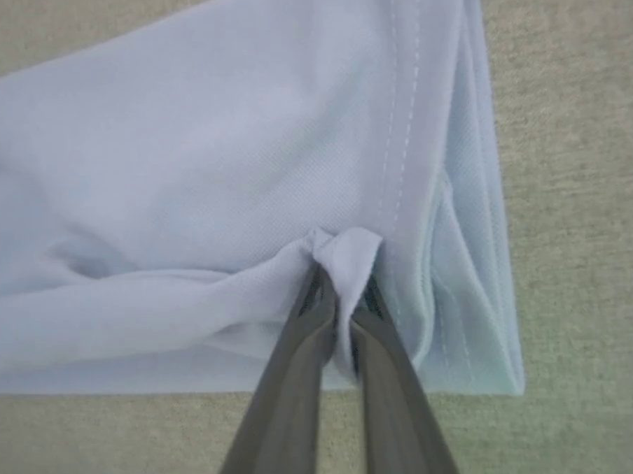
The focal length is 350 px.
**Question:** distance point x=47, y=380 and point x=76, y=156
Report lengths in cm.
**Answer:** 10.2 centimeters.

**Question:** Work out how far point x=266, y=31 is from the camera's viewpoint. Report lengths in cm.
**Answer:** 11.4 centimeters.

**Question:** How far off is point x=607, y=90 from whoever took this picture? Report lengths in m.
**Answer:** 0.080 meters.

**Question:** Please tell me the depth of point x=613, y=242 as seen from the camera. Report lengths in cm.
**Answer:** 8.3 centimeters.

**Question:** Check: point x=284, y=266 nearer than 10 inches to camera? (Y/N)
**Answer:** Y.

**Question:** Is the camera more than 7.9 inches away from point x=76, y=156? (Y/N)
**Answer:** N.

